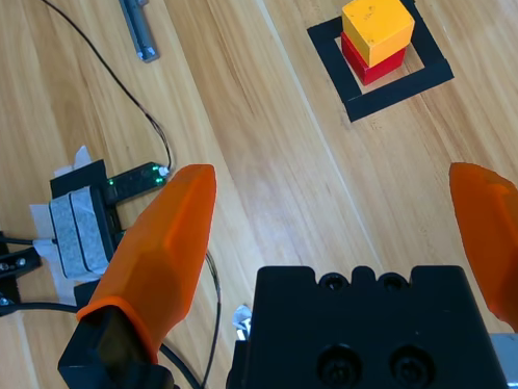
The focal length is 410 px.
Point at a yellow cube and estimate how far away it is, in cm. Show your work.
Position in the image: (378, 24)
Edge pixels: (351, 42), (404, 7)
Size in the image = √((404 − 351)² + (42 − 7)²) = 64 px
True size ≈ 4.8 cm
Depth = focal length × true size / size in the image = 410 × 4.8 / 64 = 30.8 cm
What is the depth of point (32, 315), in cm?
36.4
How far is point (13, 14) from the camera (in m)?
0.424
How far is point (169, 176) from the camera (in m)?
0.377
